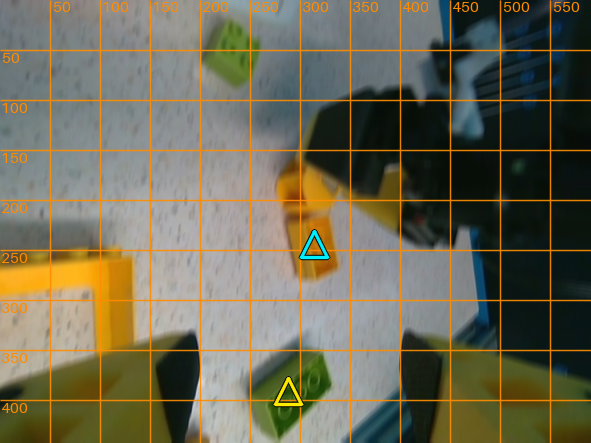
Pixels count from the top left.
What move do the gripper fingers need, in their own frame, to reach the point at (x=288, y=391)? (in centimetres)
From the current fingertip position, the point at (x=288, y=391) is reached by moving 0.8 cm to the left, 15.9 cm down and 11.0 cm forward.

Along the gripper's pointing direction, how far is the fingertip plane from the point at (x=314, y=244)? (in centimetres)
The approach depth from the fingertips to the point at (x=314, y=244) is about 18.1 cm.

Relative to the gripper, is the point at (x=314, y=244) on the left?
nope

